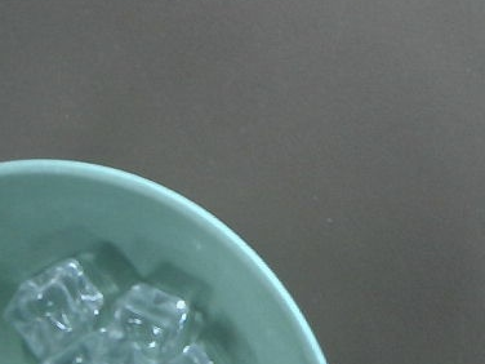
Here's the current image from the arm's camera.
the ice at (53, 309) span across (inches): 1
